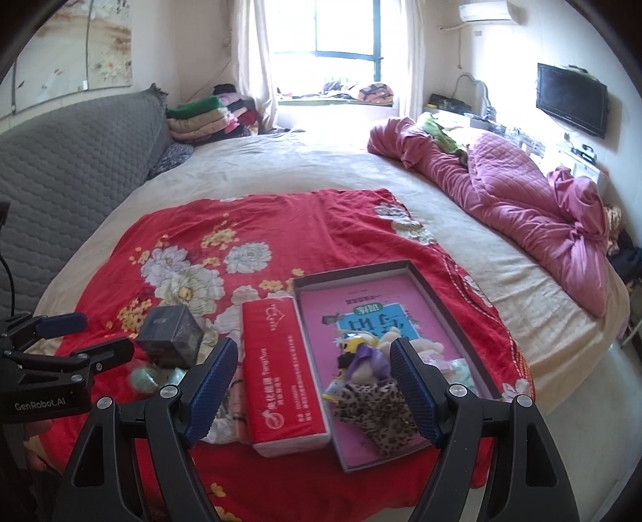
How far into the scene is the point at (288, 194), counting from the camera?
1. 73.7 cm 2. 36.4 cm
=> 1. 73.7 cm
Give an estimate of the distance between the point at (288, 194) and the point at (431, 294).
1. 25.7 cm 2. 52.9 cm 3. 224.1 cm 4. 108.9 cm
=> 2. 52.9 cm
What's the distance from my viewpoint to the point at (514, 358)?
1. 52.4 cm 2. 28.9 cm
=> 2. 28.9 cm
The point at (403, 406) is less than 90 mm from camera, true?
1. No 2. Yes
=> 1. No
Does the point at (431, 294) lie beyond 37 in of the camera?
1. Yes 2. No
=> 2. No
